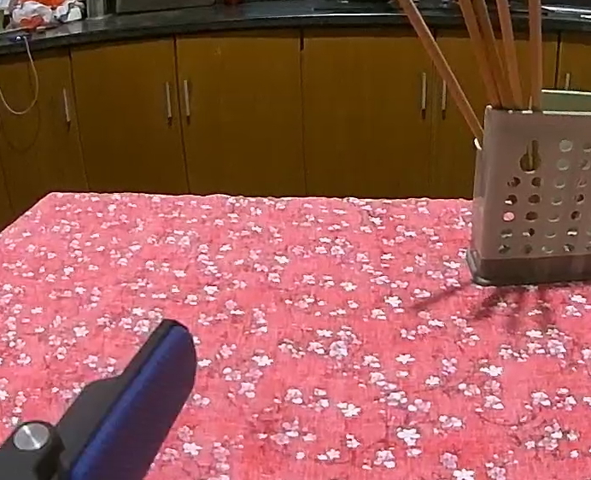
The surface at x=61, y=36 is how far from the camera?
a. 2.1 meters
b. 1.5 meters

b. 1.5 meters

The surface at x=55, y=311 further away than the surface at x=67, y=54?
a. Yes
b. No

b. No

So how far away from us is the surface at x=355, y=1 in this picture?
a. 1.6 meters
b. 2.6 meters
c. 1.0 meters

a. 1.6 meters

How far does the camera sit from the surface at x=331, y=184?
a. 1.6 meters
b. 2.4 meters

a. 1.6 meters

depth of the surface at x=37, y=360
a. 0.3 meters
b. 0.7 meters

a. 0.3 meters

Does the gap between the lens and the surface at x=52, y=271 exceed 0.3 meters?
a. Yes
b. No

a. Yes

